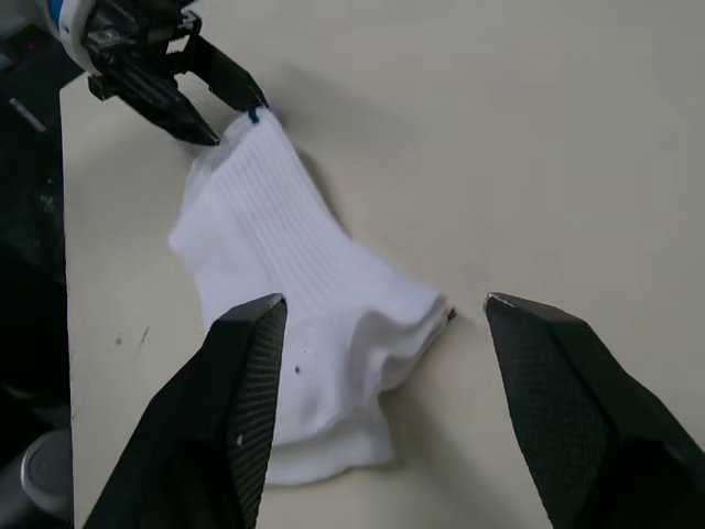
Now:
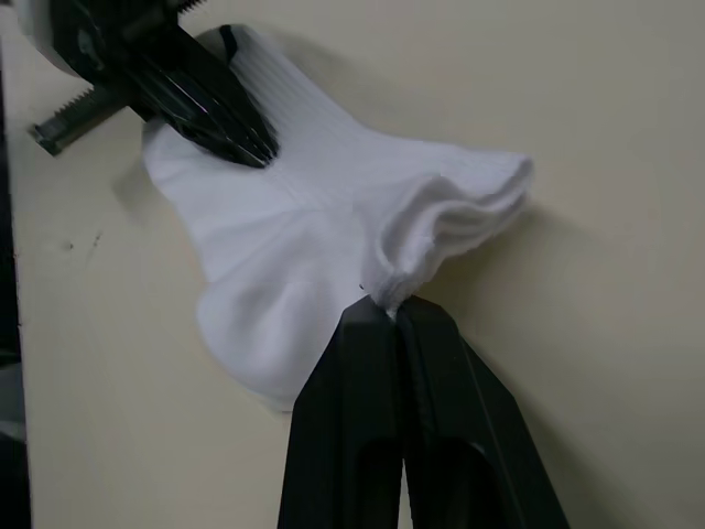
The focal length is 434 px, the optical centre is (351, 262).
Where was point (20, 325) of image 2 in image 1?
[71, 418]
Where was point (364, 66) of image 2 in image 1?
[396, 182]
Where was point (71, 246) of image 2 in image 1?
[121, 340]
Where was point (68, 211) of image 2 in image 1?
[118, 302]
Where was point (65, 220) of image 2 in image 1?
[115, 312]
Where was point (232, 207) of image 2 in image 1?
hidden
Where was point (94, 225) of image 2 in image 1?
[141, 319]
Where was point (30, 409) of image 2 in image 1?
[78, 510]
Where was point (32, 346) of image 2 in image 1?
[82, 442]
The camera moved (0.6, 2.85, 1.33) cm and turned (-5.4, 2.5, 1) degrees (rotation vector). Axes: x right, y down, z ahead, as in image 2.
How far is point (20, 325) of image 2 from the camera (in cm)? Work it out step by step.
Same point in image 1: (71, 418)
Lens distortion: small
Corrected for the turn = (71, 418) rotated by (5.4, -2.5, -1) degrees = (55, 382)
Shift in y = 382 − 325 = 57 px
Pixels from centre = 382 − 262 = 120 px
Depth = (focal length × move down − pixels from centre × move ahead) ÷ shift = (434 × 2.85 − 120 × 1.33) ÷ 57 = (1236.9 − 159.6) ÷ 57 = 1077.3 ÷ 57 = 18.9 cm
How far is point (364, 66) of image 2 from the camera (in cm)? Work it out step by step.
Same point in image 1: (396, 182)
Lens distortion: small
Corrected for the turn = (396, 182) rotated by (5.4, -2.5, -1) degrees = (376, 139)
Shift in y = 139 − 66 = 73 px
Pixels from centre = 139 − 262 = -123 px
Depth = (focal length × move down − pixels from centre × move ahead) ÷ shift = (434 × 2.85 − (-123) × 1.33) ÷ 73 = (1236.9 − (-163.59)) ÷ 73 = 1400.49 ÷ 73 = 19.2 cm
